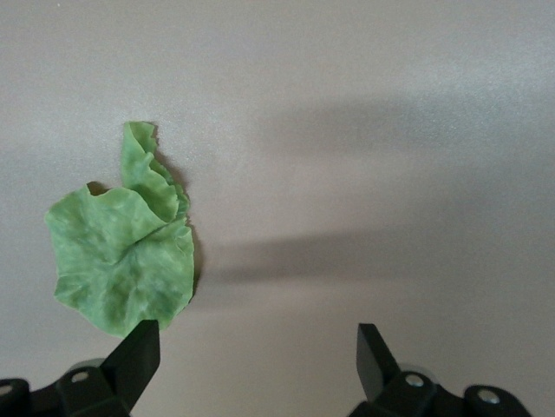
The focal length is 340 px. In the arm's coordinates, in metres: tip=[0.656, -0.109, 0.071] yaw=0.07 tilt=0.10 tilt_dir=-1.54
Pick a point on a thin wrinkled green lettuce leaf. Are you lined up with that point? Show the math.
Thin wrinkled green lettuce leaf: pixel (122, 241)
Where the gripper would land: (266, 279)
Error right in the picture ~ -0.090 m
Error up in the picture ~ 0.034 m
Picture right, in the arm's axes = (cos(yaw), sin(yaw)) = (cos(0.07), sin(0.07)) = (0.998, 0.070)
Picture up, in the arm's axes = (-sin(yaw), cos(yaw)) = (-0.070, 0.998)
Move = error right * picture right + error up * picture up = -0.090 * (0.998, 0.070) + 0.034 * (-0.070, 0.998) = (-0.092, 0.028) m
New position = tip + move = (0.656, -0.109) + (-0.092, 0.028) = (0.564, -0.081) m
Length of the move = sqrt((-0.092)**2 + 0.028**2) = 0.096 m
Lined up (within 0.02 m)? 0.096 >= 0.02, so no
